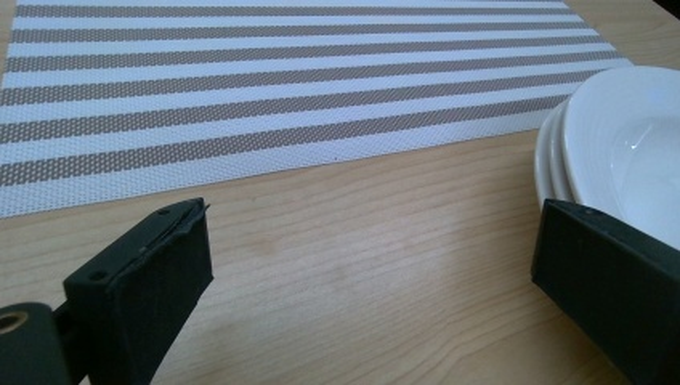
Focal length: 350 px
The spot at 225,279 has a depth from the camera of 0.13 meters.
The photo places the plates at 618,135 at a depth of 0.17 meters.
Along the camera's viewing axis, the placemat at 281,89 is 0.20 meters out.
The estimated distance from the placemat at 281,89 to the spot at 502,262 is 0.15 meters.
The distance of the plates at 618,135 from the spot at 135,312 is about 0.21 meters.
